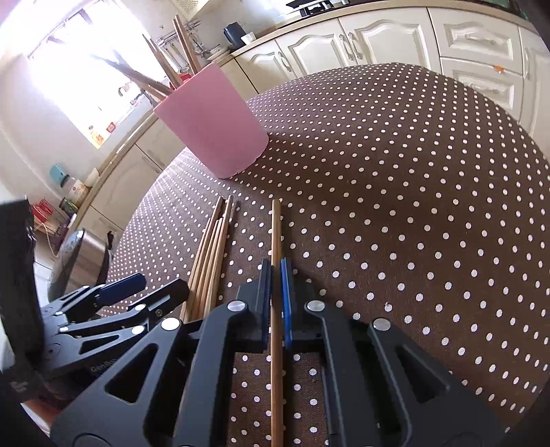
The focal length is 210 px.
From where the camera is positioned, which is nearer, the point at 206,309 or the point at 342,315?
the point at 342,315

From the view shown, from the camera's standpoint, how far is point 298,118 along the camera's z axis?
23.1cm

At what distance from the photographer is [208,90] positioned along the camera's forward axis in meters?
0.162

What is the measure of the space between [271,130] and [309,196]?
13.2 cm

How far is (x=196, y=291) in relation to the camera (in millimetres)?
145

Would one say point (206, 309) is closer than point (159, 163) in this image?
Yes

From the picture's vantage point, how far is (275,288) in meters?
0.118

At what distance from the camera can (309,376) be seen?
0.082 m

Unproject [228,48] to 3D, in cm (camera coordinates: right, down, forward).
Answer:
(-41.7, -143.7, 142.4)

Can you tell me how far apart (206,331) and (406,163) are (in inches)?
5.95

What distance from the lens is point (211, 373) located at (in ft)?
0.147

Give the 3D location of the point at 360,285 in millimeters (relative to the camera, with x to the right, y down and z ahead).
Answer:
(44, 38, 99)

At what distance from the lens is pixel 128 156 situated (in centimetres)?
92.7

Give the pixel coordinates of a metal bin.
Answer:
[82, 254]

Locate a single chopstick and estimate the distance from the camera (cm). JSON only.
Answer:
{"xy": [276, 230], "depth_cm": 14.4}

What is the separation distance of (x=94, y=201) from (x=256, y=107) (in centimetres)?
110.6

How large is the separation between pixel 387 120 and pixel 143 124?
121.0cm

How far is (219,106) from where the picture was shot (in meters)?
0.175

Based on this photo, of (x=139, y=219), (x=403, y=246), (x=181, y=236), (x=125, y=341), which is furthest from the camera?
(x=139, y=219)
